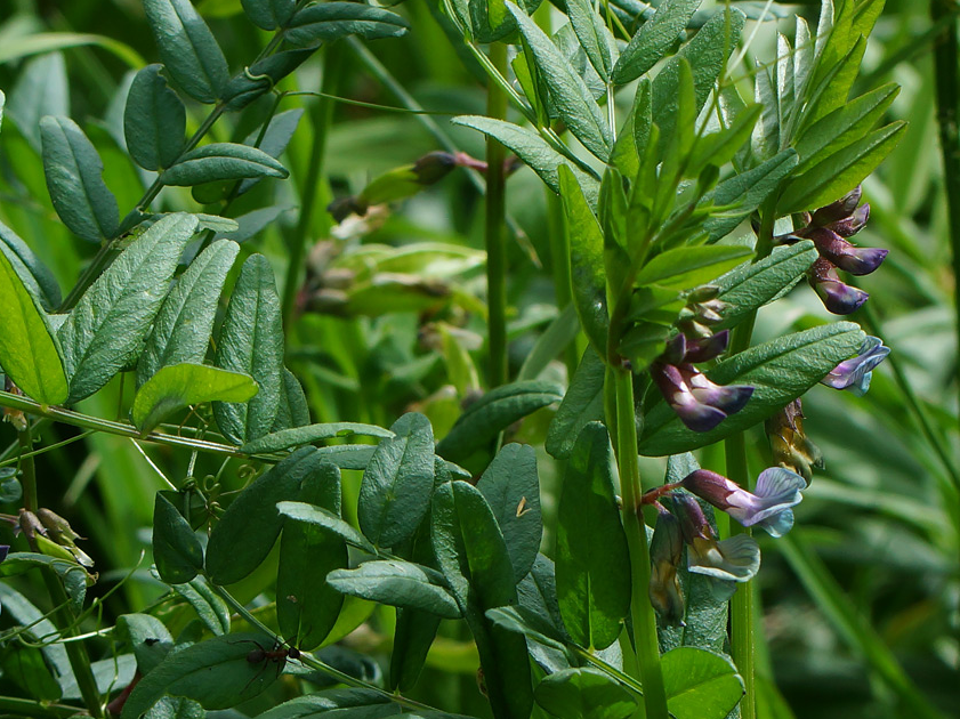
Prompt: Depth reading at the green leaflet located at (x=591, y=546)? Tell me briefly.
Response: Looks like 9.1 in.

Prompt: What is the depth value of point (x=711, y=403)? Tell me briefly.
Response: Close to 8.7 in.

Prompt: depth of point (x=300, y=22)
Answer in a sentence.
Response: Point (x=300, y=22) sits about 11.2 in away.

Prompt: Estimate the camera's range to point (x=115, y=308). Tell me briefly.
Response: Approximately 9.9 in.

